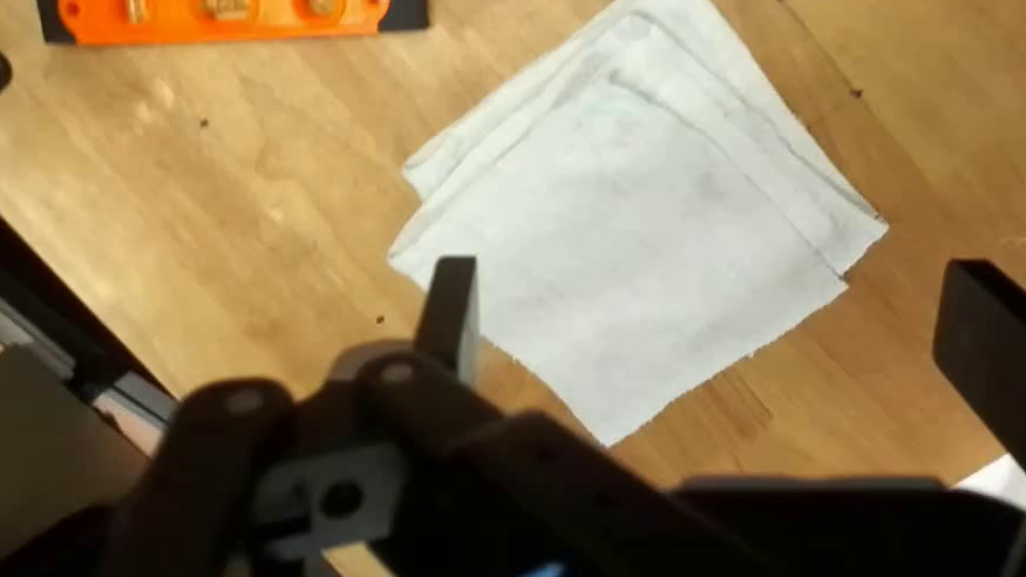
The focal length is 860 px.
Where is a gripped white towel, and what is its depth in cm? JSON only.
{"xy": [663, 221], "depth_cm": 48.1}
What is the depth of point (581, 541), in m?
0.08
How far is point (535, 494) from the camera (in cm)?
8.5
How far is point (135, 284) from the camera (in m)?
0.54
